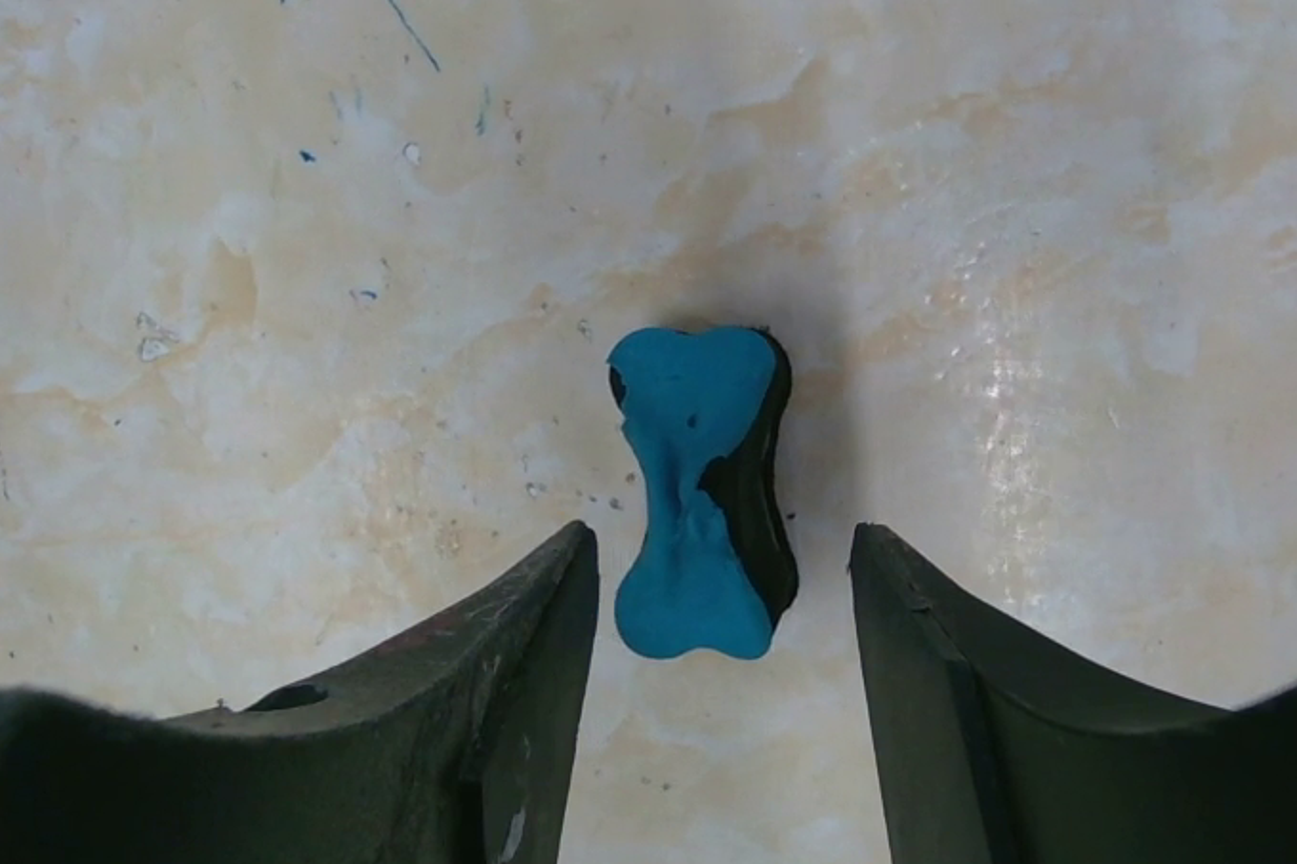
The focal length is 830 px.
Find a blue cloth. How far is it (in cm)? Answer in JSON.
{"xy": [699, 376], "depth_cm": 17.3}
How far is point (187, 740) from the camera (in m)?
0.04
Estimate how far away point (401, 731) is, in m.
0.06
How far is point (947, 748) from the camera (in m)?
0.09
